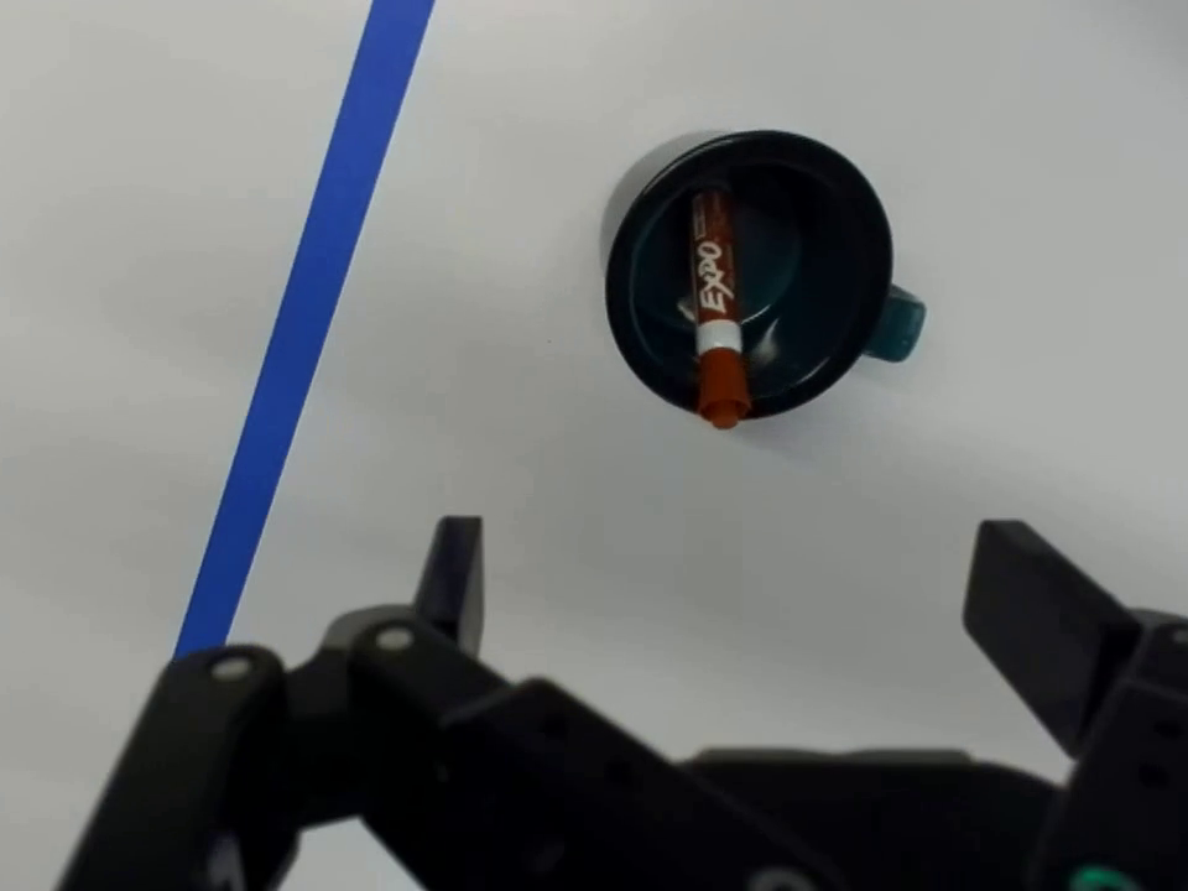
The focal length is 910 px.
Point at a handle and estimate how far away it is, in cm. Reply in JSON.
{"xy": [897, 324], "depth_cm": 35.0}
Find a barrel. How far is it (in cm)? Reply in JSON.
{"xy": [715, 254], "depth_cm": 35.1}
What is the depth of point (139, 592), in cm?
47.6
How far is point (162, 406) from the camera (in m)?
0.437
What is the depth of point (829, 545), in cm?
47.0
